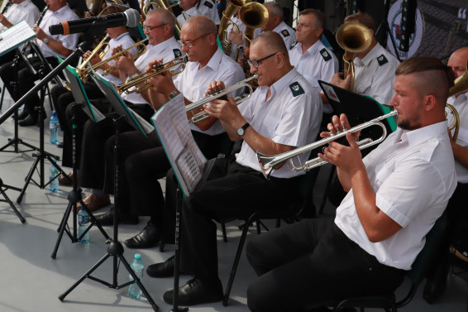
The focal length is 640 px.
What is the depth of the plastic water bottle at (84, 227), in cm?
480.3
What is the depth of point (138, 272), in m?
4.186
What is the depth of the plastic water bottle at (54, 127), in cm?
706.6
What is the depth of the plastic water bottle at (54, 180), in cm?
565.4
